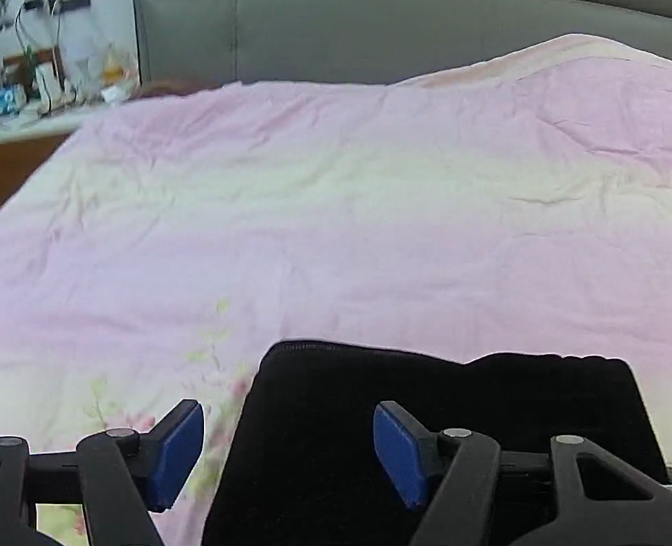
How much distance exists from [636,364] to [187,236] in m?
0.57

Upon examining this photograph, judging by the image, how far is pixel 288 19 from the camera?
1.20 meters

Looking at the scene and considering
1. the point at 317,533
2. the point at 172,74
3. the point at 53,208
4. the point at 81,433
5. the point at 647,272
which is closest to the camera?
the point at 317,533

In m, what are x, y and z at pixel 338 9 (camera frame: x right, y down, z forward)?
(0.017, -0.668, 1.179)

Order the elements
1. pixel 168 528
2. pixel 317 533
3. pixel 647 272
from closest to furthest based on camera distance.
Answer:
pixel 317 533, pixel 168 528, pixel 647 272

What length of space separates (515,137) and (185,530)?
0.83m

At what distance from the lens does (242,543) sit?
0.27 metres

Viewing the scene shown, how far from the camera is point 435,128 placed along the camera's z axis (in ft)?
2.94

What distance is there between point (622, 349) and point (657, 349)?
46 millimetres

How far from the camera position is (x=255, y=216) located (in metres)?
0.70

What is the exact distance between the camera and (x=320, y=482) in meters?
0.31

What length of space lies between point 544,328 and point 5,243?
28.18 inches

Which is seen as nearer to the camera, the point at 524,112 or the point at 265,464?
the point at 265,464

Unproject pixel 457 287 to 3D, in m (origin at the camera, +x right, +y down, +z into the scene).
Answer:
(0.138, 0.015, 0.568)

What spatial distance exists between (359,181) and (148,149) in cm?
39.0

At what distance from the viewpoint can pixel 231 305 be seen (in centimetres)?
54.5

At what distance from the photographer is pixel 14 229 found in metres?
0.65

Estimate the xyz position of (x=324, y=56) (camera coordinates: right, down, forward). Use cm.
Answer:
(-2.1, -54.7, 121.4)

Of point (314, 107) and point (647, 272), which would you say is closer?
point (647, 272)

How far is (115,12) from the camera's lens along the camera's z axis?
1.38 m

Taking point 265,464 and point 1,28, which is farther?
point 1,28

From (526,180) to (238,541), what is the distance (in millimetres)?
680

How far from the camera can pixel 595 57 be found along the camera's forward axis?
0.99m
